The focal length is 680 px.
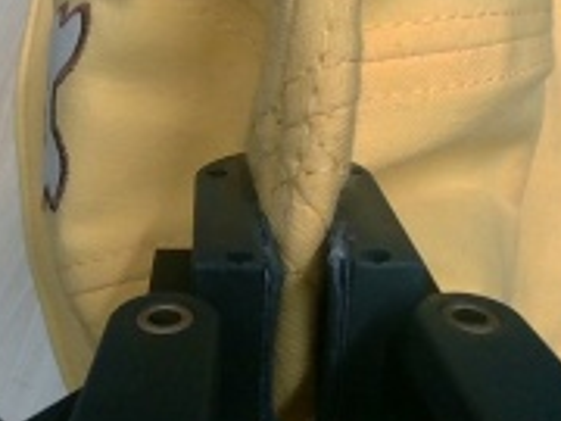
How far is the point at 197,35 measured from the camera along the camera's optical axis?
5.52 inches

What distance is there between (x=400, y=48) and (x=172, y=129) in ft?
0.167

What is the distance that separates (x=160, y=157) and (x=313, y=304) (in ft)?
0.219

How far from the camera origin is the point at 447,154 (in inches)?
5.48

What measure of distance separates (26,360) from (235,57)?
318 millimetres

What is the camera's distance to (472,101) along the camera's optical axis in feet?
0.440

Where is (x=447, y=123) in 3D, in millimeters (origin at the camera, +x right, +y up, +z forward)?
(31, 17, 132)

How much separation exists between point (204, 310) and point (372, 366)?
2.3 centimetres

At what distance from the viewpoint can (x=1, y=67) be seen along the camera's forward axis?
0.453m

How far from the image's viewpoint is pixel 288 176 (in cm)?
9.0

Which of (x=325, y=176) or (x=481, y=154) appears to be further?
(x=481, y=154)

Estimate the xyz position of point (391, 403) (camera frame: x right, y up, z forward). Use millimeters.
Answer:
(13, -23, 83)

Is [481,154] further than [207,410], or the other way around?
[481,154]

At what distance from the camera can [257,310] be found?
0.082m

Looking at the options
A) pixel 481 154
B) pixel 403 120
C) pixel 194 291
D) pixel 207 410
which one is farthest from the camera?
pixel 481 154

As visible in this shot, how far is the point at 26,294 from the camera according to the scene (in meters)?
0.409

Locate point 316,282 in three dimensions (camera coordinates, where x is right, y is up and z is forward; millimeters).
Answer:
(5, -9, 90)

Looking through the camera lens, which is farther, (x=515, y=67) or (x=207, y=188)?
(x=515, y=67)

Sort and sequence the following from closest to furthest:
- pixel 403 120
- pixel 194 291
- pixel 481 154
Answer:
pixel 194 291
pixel 403 120
pixel 481 154

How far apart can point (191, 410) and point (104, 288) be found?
8.6 cm

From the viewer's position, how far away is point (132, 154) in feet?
0.467

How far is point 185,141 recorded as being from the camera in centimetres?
14.7

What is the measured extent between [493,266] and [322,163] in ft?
0.249
